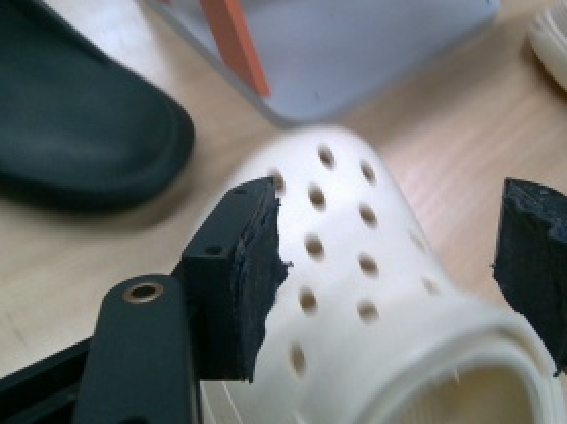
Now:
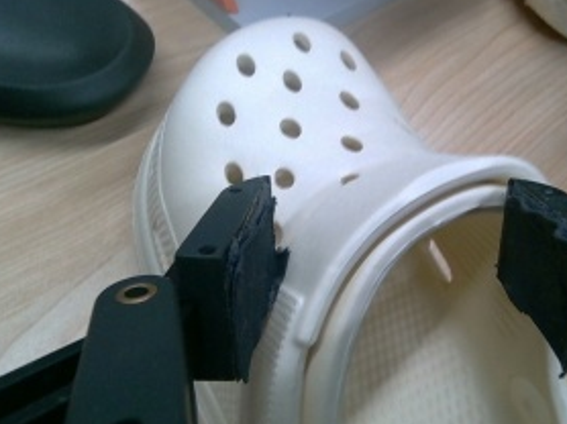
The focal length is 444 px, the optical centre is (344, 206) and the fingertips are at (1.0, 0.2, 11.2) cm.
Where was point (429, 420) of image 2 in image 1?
out of view
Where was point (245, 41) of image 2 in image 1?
[274, 153]
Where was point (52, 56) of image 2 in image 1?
[106, 154]
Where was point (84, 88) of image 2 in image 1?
[133, 184]
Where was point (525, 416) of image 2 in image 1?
out of view
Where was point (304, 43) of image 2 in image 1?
[328, 156]
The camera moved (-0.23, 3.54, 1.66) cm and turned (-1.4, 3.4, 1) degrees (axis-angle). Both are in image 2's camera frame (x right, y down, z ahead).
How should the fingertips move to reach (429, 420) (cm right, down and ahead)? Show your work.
Match in image 1: out of view, so can't triangulate
Depth ≈ 16.1 cm
Right of the camera = (x - centre x) · depth / focal length = (429 - 344) · 16.1 / 444 = 3.1 cm
Down from the camera = (y - centre y) · depth / focal length = (420 - 206) · 16.1 / 444 = 7.8 cm
Offset = (right, down, depth) - fingertips = (3.1, 7.8, 16.1) - (1.0, 0.2, 11.2) = (2.1, 7.6, 4.9) cm
Between the fingers? no
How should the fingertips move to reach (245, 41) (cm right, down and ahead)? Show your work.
Match in image 1: (274, 153)
Lens distortion: small
With the camera's turn undone = (274, 153) rotated by (1.4, -3.4, -1) degrees = (245, 143)
Parallax in y = 143 - 41 = 102 px
Pixels from centre = 143 - 206 = -63 px
Depth = (focal length · move down - pixels from centre · move ahead) / parallax = (444 · 3.54 - (-63) · 1.66) / 102 = (1571.76 - (-104.58)) / 102 = 1676.34 / 102 = 16.4 cm
Right of the camera = (x - centre x) · depth / focal length = (245 - 344) · 16.4 / 444 = -3.7 cm
Down from the camera = (y - centre y) · depth / focal length = (41 - 206) · 16.4 / 444 = -6.1 cm
Offset = (right, down, depth) - fingertips = (-3.7, -6.1, 16.4) - (1.0, 0.2, 11.2) = (-4.7, -6.3, 5.2) cm
Between the fingers? no
